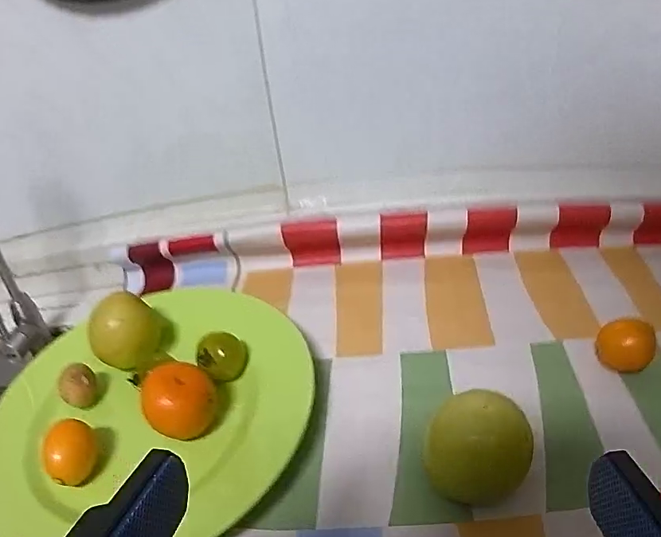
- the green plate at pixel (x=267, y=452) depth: 21.5 cm
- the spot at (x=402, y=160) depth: 35.9 cm
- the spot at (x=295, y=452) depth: 23.1 cm
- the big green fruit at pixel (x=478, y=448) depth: 17.6 cm
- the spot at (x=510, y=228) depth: 34.7 cm
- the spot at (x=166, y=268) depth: 40.0 cm
